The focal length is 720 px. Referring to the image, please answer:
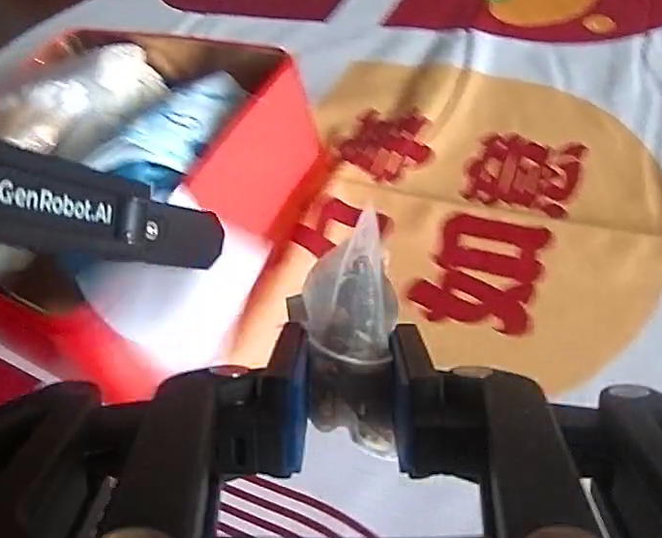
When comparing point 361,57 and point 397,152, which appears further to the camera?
point 361,57

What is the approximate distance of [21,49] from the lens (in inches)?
22.15

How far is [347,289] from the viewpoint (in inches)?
5.20

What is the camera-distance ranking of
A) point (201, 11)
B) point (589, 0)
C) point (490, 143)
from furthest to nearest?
point (201, 11) → point (589, 0) → point (490, 143)

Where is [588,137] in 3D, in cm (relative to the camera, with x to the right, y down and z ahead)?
(13.3, -6.5, 35.2)

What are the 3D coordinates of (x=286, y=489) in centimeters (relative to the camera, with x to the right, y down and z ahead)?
(-1.7, 8.4, 26.7)

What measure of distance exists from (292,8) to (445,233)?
0.256 m

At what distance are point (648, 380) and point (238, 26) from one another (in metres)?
0.376

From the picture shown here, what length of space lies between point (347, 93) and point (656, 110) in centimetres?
17.9

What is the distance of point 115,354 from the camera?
0.281 meters

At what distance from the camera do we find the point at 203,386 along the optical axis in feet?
0.308

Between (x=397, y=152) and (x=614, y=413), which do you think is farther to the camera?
(x=397, y=152)

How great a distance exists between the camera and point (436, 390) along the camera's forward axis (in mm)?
102

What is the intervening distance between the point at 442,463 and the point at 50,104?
32.0 cm

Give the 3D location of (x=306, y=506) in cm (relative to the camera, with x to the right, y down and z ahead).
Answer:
(-1.0, 8.9, 26.1)

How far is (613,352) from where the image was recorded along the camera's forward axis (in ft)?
0.888

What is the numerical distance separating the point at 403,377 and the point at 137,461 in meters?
0.046

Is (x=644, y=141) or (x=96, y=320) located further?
(x=644, y=141)

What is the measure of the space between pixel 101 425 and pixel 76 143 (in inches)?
12.13

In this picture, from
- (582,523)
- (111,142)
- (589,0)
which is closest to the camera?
(582,523)

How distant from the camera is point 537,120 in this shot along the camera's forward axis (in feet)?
1.211

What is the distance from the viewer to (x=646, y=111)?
0.353 metres

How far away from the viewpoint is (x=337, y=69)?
436 mm
